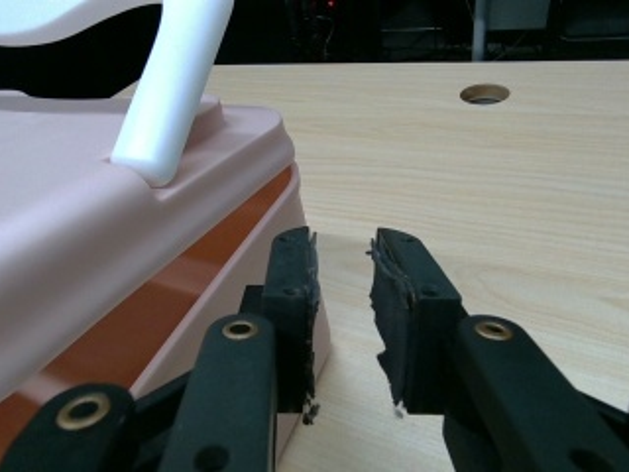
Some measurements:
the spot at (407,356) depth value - 7.6cm
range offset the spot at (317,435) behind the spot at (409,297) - 14.4cm
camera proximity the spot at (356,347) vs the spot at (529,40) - The spot at (356,347)
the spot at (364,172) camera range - 38.9cm
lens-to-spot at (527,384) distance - 5.7cm
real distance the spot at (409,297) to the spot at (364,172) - 32.1cm
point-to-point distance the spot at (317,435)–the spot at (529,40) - 197.6cm
